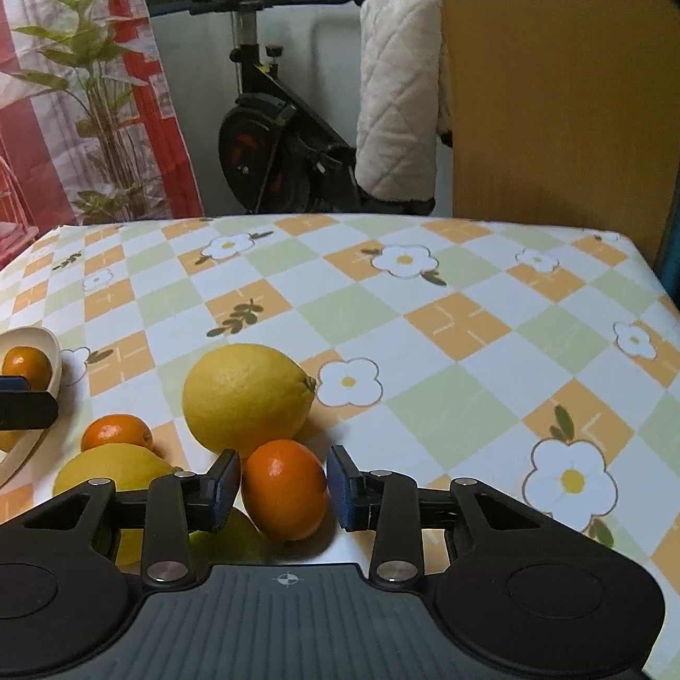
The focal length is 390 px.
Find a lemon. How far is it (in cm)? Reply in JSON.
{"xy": [247, 397], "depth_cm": 16.9}
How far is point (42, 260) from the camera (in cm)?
50.5
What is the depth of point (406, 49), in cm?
45.9
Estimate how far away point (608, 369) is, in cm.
18.9
